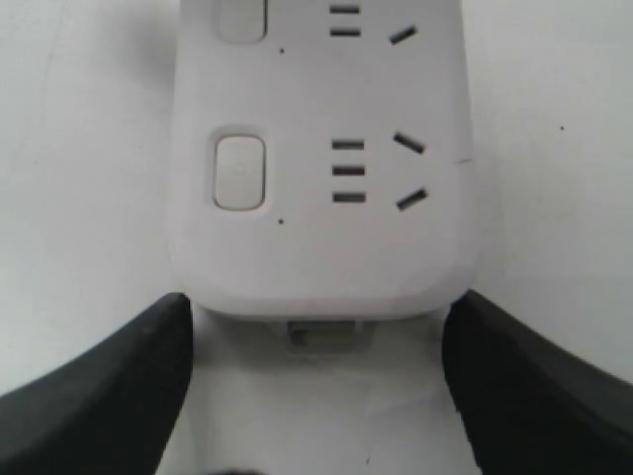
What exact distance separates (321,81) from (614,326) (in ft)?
0.348

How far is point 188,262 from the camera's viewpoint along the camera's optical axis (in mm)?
89

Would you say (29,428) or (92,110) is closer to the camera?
(29,428)

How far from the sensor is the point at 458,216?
0.305ft

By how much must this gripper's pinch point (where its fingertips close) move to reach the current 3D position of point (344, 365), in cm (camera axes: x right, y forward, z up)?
(0.6, 0.9, -0.8)

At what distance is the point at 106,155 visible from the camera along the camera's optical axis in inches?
5.45

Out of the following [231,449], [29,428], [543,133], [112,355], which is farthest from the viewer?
[543,133]

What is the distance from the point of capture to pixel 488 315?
0.327 feet

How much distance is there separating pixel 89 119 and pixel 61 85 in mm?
14

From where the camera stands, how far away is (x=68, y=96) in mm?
142

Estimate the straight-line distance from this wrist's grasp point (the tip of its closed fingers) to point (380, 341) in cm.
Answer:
1.9

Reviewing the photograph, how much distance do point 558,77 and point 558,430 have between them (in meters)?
0.119

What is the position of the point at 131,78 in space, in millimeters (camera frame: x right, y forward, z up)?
(-54, 145, 40)

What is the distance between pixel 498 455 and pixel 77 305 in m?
0.105

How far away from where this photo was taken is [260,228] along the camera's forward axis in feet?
0.296

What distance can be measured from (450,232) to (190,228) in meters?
0.049

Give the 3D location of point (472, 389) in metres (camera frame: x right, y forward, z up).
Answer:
(0.033, 0.103, -0.036)

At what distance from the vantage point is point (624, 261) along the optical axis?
14.0cm

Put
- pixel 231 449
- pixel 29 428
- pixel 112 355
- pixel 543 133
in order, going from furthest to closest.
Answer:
pixel 543 133 → pixel 231 449 → pixel 112 355 → pixel 29 428

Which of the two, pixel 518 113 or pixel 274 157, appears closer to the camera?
pixel 274 157

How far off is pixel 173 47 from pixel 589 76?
12.9 centimetres

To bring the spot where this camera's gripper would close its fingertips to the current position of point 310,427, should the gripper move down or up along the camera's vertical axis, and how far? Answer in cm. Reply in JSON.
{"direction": "down", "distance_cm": 2.2}

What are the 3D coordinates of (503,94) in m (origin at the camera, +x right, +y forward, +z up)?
(0.058, 0.151, 0.037)

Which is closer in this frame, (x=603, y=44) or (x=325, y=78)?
(x=325, y=78)

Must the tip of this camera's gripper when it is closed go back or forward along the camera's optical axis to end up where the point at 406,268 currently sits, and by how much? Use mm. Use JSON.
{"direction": "back", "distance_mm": 30}

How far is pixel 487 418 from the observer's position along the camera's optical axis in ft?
0.316

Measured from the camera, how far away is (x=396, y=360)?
0.425 feet
